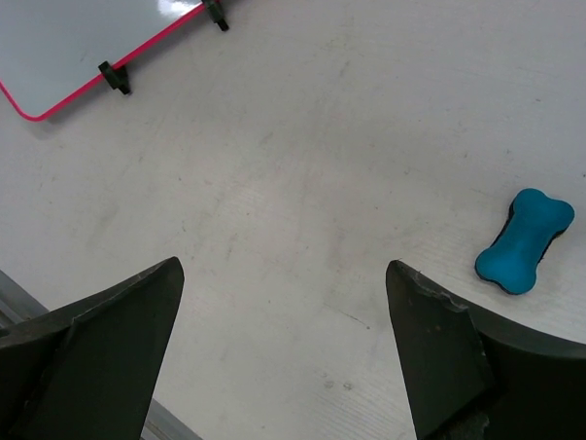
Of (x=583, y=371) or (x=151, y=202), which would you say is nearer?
(x=583, y=371)

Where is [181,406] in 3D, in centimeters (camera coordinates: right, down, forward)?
(-10.3, 17.2, 34.9)

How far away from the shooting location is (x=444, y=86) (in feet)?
1.075

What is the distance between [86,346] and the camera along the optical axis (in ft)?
0.273

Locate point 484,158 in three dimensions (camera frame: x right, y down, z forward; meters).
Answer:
(0.153, -0.049, 0.301)

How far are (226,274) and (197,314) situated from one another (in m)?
0.049

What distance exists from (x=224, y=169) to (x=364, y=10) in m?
0.212

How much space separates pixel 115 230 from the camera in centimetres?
43.2

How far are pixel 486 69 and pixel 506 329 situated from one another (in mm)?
303

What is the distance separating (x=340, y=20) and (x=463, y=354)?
1.252 feet

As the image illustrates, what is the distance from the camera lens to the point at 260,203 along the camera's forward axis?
0.368 m

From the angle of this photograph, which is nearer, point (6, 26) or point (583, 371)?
point (583, 371)

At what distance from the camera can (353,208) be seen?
33.2 centimetres

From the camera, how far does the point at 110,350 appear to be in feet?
0.309

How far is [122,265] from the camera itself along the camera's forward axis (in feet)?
1.362

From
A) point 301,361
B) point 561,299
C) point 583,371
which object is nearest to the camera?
point 583,371

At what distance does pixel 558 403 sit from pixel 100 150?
514 mm

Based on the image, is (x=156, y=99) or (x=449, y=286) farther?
(x=156, y=99)

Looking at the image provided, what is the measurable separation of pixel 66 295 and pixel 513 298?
45.3 cm

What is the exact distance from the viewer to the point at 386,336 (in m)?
0.297

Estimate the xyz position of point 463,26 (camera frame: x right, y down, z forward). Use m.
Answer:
(0.151, -0.171, 0.334)

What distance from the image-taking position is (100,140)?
0.477 metres

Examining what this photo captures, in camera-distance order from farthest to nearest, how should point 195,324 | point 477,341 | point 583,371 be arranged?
point 195,324 > point 477,341 > point 583,371
